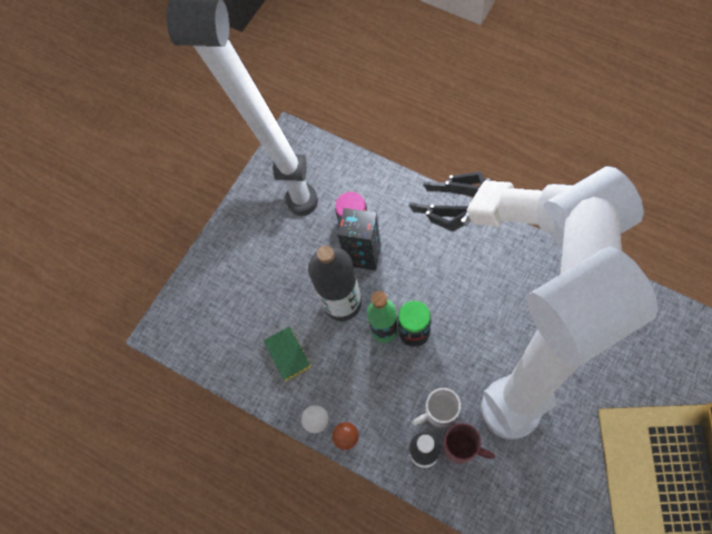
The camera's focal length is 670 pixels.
- Of the two, pixel [680, 172] and the ball @ [345, 435], which one is farther back?
= pixel [680, 172]
- Distance of pixel [600, 513] from the lens, in cm?
= 133
- What distance is the laptop @ [702, 467] from the camera at, in cm?
= 133
